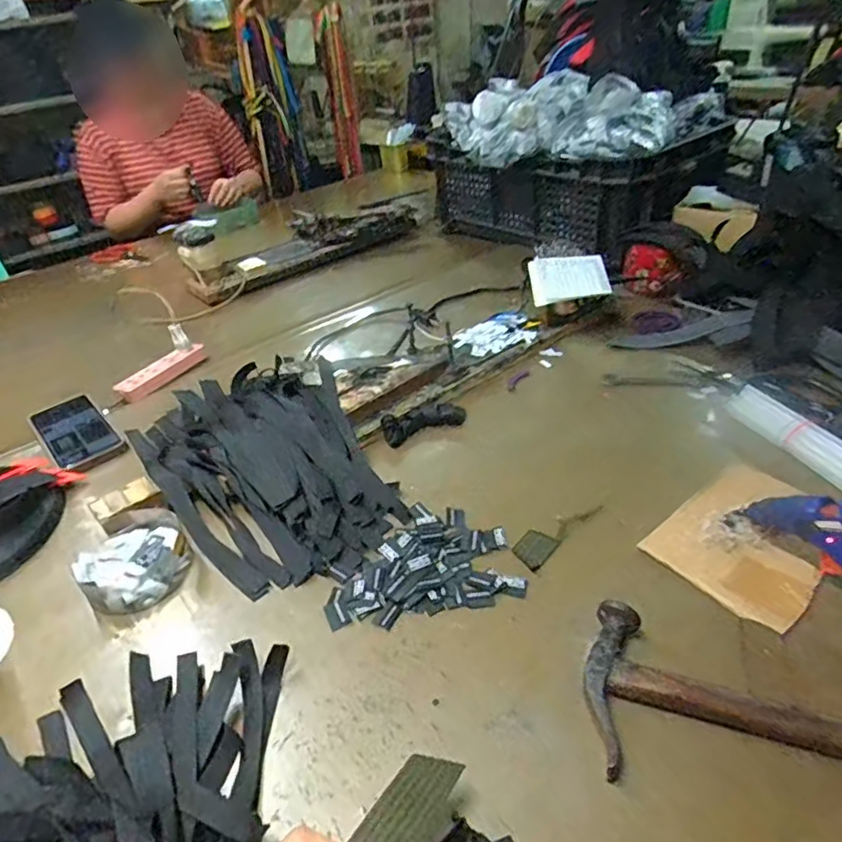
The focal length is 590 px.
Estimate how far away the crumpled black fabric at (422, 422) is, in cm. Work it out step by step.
Edge pixels: (383, 436), (464, 408)
Actual size parallel to the image plane ≈ 10.3 cm
Size in pixels = √((464 - 383)² + (436 - 408)²) = 86 px
Depth = focal length × actual size / size in pixels = 590 × 10.3 / 86 = 70.7 cm
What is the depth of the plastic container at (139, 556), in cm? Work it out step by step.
Edge pixels: (86, 599), (182, 532)
Actual size parallel to the image plane ≈ 11.5 cm
Size in pixels = √((182 - 86)² + (599 - 532)²) = 117 px
Depth = focal length × actual size / size in pixels = 590 × 11.5 / 117 = 58.0 cm
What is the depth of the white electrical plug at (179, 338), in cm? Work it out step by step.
Edge pixels: (171, 323), (186, 350)
Actual size parallel to the image plane ≈ 4.7 cm
Size in pixels = √((186 - 171)² + (350 - 323)²) = 31 px
Depth = focal length × actual size / size in pixels = 590 × 4.7 / 31 = 89.5 cm
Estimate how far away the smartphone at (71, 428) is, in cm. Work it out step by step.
Edge pixels: (44, 449), (106, 417)
Actual size parallel to the image plane ≈ 9.1 cm
Size in pixels = √((106 - 44)² + (449 - 417)²) = 70 px
Depth = focal length × actual size / size in pixels = 590 × 9.1 / 70 = 76.7 cm
